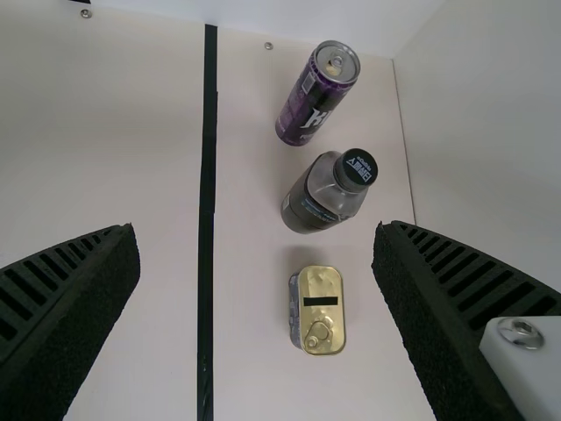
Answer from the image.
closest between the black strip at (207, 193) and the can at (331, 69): the can
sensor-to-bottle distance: 35 cm
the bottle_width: 7 cm
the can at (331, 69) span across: 5 cm
